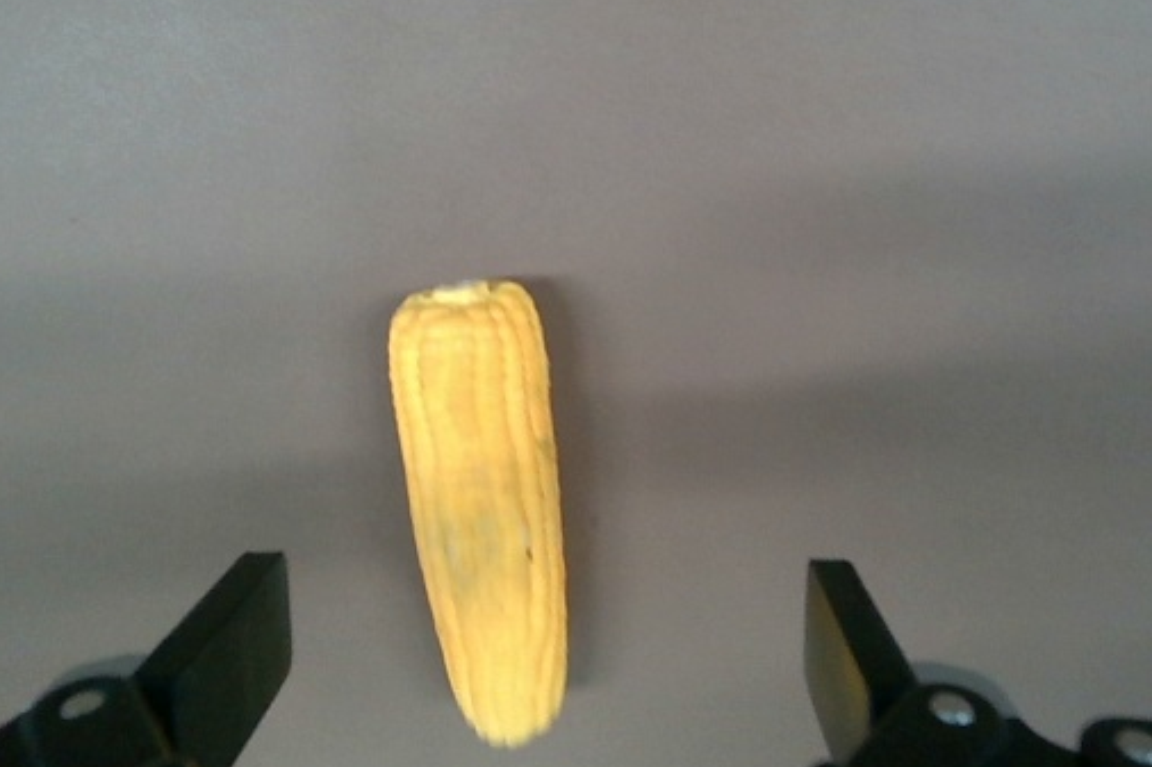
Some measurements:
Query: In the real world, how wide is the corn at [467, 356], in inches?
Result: 1.8 in
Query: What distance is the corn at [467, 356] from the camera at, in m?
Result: 0.261 m
